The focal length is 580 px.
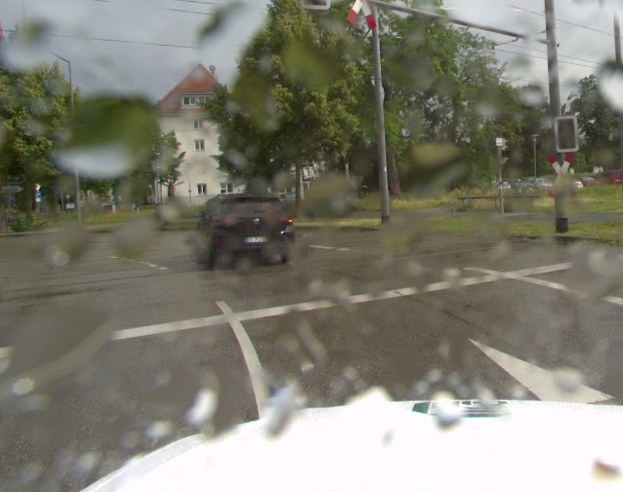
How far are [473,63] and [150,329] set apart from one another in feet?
127

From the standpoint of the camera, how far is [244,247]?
39.8 feet

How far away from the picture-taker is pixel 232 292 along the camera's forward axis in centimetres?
1191

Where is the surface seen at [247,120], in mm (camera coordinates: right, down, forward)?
(-2729, -5832, 28340)

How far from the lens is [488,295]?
24.9ft

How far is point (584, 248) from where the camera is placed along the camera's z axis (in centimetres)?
1458

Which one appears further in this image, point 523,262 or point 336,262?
point 336,262

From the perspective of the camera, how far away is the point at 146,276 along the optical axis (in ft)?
42.0

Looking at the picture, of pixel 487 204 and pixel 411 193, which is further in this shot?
pixel 411 193

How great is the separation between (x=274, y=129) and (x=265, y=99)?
5.35 m

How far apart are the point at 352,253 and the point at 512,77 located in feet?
109

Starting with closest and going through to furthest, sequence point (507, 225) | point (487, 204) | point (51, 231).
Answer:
1. point (507, 225)
2. point (487, 204)
3. point (51, 231)

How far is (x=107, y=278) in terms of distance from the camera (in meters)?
12.8

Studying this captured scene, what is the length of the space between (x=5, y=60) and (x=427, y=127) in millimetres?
27033

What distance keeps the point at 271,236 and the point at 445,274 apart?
390cm

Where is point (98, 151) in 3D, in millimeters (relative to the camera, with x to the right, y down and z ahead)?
(-12790, -6001, 40420)

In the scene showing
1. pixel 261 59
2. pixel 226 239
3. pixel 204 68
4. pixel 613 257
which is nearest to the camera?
pixel 613 257

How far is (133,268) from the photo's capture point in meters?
14.4

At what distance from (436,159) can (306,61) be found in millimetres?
19524

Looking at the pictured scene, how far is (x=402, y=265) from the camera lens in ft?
36.7

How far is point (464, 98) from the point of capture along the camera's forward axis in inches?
1559

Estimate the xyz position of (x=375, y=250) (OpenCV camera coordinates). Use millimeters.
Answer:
(1701, 116, 14773)

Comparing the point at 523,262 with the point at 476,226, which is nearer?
the point at 523,262
